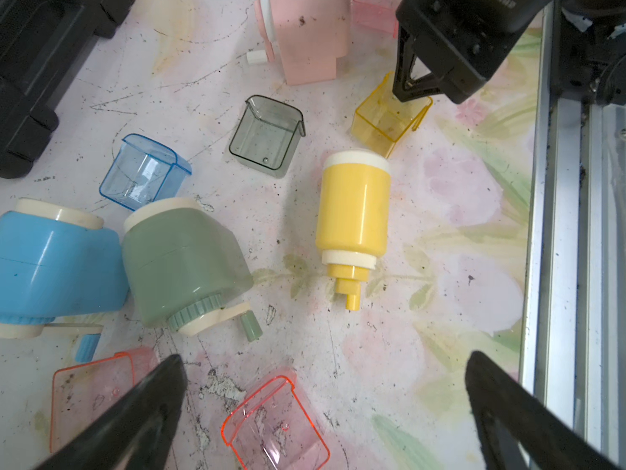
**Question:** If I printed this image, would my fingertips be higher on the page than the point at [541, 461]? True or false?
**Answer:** true

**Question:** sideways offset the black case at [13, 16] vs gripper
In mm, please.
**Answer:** left by 279 millimeters

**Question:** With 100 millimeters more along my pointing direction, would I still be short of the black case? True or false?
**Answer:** true

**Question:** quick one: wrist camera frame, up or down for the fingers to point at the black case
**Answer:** up

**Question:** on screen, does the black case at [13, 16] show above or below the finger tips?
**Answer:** above

